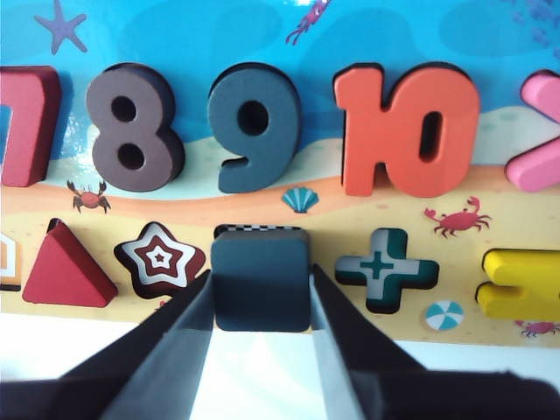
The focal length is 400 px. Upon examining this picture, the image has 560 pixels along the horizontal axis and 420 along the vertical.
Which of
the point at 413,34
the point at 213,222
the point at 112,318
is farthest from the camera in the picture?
the point at 112,318

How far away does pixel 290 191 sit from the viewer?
0.436ft

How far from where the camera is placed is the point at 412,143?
11.5 centimetres

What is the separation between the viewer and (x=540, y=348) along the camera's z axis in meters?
0.151

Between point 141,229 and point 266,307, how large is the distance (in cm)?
6.2

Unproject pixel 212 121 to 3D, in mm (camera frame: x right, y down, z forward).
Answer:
(-22, -26, 118)

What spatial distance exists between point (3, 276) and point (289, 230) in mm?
125

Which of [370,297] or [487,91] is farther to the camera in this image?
[370,297]

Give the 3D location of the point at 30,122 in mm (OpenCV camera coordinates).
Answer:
(-84, -28, 131)

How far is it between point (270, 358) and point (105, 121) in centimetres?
10.5

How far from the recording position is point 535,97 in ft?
0.367

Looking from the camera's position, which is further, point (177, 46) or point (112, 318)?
point (112, 318)

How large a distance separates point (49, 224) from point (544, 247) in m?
0.180

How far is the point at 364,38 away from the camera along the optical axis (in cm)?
11.1

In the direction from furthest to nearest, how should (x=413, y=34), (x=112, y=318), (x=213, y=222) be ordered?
(x=112, y=318) → (x=213, y=222) → (x=413, y=34)

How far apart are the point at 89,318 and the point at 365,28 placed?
0.494 feet

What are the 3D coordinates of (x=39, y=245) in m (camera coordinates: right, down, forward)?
(-0.098, 0.015, 0.160)

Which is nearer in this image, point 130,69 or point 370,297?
point 130,69

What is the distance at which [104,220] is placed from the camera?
0.151 m

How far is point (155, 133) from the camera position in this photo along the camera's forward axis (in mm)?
123

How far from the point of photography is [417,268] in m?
0.144

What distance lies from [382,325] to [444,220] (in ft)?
0.156

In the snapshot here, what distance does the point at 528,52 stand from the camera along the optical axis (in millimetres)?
110
